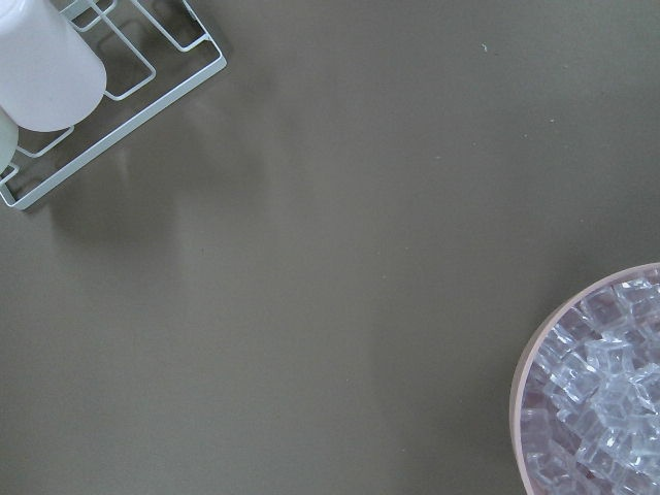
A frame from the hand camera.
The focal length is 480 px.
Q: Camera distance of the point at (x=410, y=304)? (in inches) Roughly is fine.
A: The point at (x=410, y=304) sits about 15 in away.
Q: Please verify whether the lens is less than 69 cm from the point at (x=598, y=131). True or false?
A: true
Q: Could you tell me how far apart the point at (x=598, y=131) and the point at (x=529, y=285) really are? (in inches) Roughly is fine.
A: Looks like 6 in.
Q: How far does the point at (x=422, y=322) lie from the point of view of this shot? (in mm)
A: That's 385 mm.
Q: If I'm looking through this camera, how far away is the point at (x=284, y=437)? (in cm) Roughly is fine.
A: Approximately 38 cm.
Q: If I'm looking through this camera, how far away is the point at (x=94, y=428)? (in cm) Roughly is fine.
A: Roughly 39 cm from the viewpoint.
